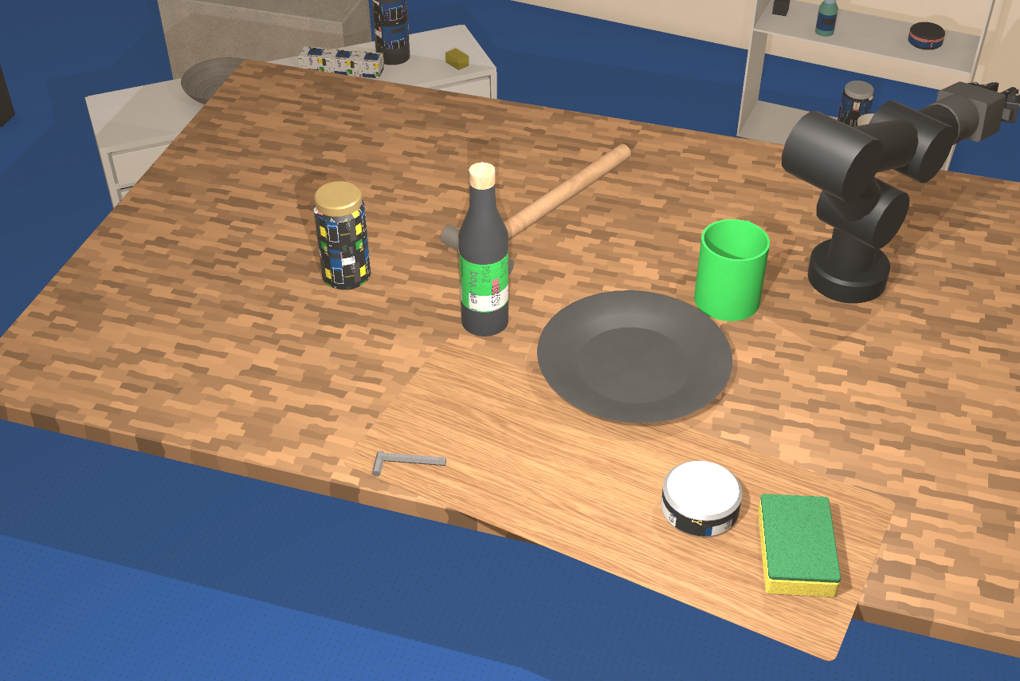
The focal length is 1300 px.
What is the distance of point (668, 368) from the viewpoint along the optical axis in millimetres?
1581

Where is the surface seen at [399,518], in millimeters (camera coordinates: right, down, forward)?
(-215, 347, 2533)

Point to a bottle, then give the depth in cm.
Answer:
(484,257), 154.6 cm

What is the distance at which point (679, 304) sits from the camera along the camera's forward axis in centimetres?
164.2

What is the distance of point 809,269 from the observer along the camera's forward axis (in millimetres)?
1702

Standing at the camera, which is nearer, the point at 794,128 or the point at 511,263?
the point at 794,128

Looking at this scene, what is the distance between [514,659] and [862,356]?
3.209ft

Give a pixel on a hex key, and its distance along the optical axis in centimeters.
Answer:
[404, 458], 146.7 centimeters

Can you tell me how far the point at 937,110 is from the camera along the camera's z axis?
166.2 centimetres

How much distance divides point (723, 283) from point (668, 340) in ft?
0.32

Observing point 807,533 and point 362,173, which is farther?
point 362,173

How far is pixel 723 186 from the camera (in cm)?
186.6

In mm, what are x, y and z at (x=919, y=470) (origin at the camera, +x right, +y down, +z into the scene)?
(461, 146, 1463)

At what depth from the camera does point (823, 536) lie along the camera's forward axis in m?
1.35

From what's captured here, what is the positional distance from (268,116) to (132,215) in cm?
29.9

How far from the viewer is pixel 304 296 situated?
168.9cm

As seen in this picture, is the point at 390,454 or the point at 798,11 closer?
the point at 390,454

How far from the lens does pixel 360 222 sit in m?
1.64

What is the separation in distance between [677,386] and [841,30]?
6.662ft
